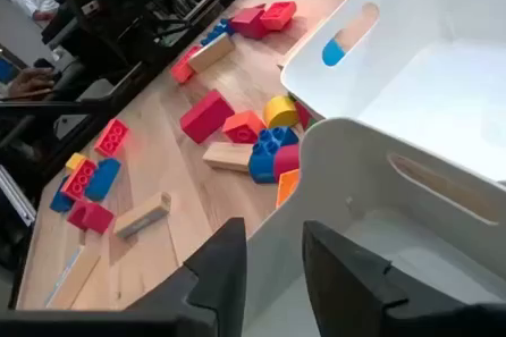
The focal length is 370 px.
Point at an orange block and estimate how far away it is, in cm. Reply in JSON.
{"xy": [243, 125], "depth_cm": 36.3}
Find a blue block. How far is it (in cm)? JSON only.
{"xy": [104, 175], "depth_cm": 54.0}
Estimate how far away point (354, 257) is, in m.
0.078
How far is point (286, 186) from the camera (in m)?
0.274
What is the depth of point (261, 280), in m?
0.233
